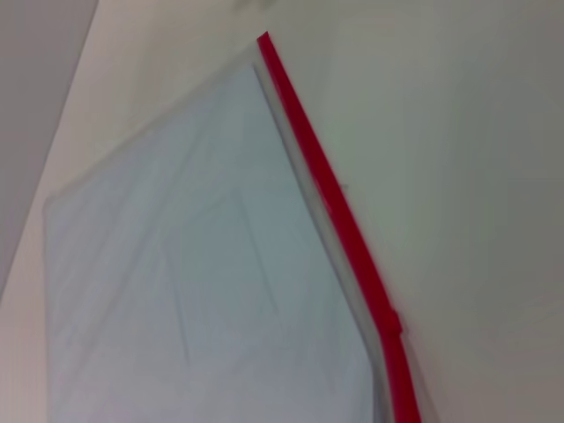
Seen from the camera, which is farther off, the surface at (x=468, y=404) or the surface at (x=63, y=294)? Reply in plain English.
The surface at (x=63, y=294) is further away.
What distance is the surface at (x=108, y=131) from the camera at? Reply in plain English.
Estimated at 420 mm.
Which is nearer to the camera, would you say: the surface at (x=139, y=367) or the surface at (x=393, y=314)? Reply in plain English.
The surface at (x=393, y=314) sits closer.
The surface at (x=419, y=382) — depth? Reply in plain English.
The camera is 205 mm from the surface at (x=419, y=382).
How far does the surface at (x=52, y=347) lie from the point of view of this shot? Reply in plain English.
I'd say 340 mm.
